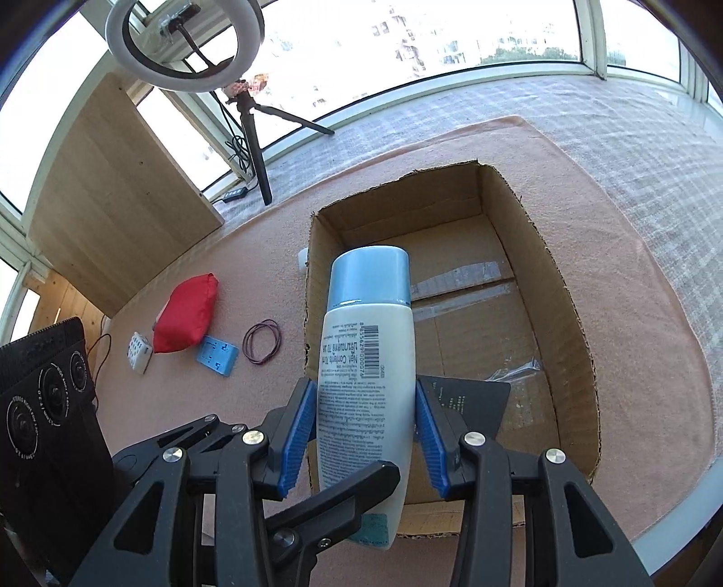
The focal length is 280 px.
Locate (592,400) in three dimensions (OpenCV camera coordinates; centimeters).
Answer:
(12.2, 4.6, 10.5)

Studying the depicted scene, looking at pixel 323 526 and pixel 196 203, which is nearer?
pixel 323 526

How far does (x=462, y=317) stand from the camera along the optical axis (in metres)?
0.211

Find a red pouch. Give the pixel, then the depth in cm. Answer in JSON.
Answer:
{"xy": [185, 311], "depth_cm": 30.5}

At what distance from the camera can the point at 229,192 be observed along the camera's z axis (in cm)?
48.7

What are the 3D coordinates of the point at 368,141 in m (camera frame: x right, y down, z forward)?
(0.009, -0.276, 0.387)

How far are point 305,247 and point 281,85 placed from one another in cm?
37.2

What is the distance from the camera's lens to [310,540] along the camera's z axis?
0.056 meters

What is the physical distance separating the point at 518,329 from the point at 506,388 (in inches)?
1.88

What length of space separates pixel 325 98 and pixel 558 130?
42.3 cm

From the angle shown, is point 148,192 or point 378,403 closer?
point 378,403

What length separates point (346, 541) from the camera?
0.554 feet

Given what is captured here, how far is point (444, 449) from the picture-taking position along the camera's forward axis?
0.228 ft

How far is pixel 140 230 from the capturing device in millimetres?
408

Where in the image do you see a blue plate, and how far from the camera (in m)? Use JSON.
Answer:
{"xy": [217, 356], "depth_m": 0.298}

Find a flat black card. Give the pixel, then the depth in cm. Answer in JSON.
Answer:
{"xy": [465, 401], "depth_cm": 17.6}

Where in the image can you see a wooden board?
(113, 203)

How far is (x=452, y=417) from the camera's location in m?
0.085

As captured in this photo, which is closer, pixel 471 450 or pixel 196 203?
pixel 471 450

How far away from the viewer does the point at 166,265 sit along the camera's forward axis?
48.9 centimetres

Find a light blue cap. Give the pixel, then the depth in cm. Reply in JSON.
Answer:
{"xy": [369, 278], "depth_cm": 11.4}

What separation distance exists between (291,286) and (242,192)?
0.294 m

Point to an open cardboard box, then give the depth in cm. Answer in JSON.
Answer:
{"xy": [564, 316], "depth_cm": 13.5}
